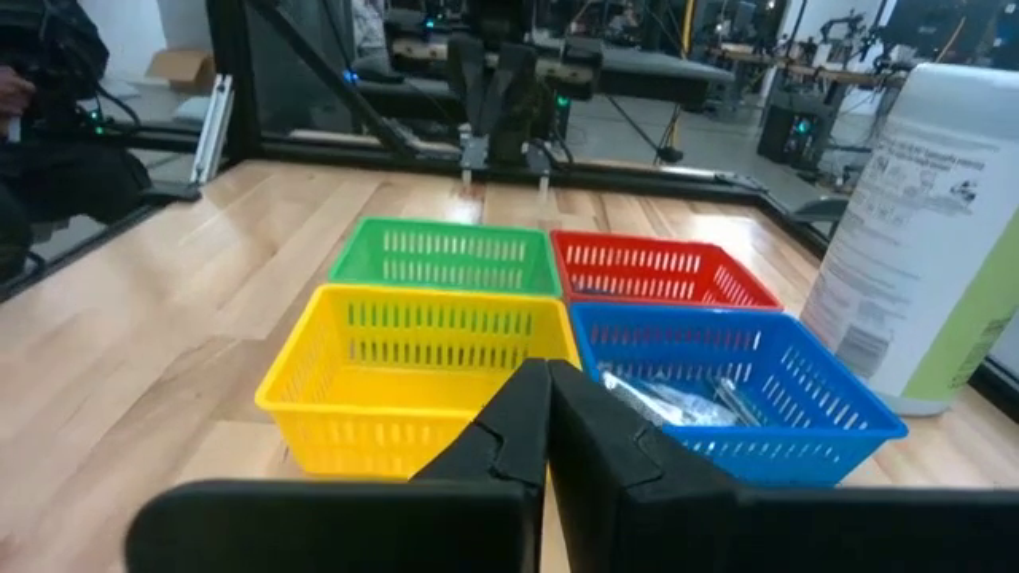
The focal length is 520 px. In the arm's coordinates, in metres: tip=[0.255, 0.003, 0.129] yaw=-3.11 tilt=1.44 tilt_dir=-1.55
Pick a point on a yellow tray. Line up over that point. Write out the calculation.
Yellow tray: pixel (398, 358)
Going straight down, the gripper lands: below the image
Error right in the image ≈ -0.068 m
Error up in the image ≈ 0.187 m
Image right, in the arm's axes = (cos(yaw), sin(yaw)) = (cos(-3.11), sin(-3.11)) = (-1.000, -0.032)
Image up, in the arm's axes = (-sin(yaw), cos(yaw)) = (0.032, -1.000)
Move = error right · image right + error up · image up = -0.068 · (-1.000, -0.032) + 0.187 · (0.032, -1.000) = (0.074, -0.185) m
New position = tip + move = (0.255, 0.003) + (0.074, -0.185) = (0.329, -0.182) m
Distance to move = √(0.074² + (-0.185)²) = 0.199 m
Lined up to begin with (within 0.02 m)? 0.199 ≥ 0.02, so no
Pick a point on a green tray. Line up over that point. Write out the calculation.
Green tray: pixel (402, 252)
Going straight down, the gripper lands: below the image
Error right in the image ≈ -0.087 m
Error up in the image ≈ 0.303 m
Image right, in the arm's axes = (cos(yaw), sin(yaw)) = (cos(-3.11), sin(-3.11)) = (-1.000, -0.032)
Image up, in the arm's axes = (-sin(yaw), cos(yaw)) = (0.032, -1.000)
Move = error right · image right + error up · image up = -0.087 · (-1.000, -0.032) + 0.303 · (0.032, -1.000) = (0.097, -0.300) m
New position = tip + move = (0.255, 0.003) + (0.097, -0.300) = (0.352, -0.297) m
Distance to move = √(0.097² + (-0.300)²) = 0.315 m
Lined up to begin with (within 0.02 m)? 0.315 ≥ 0.02, so no
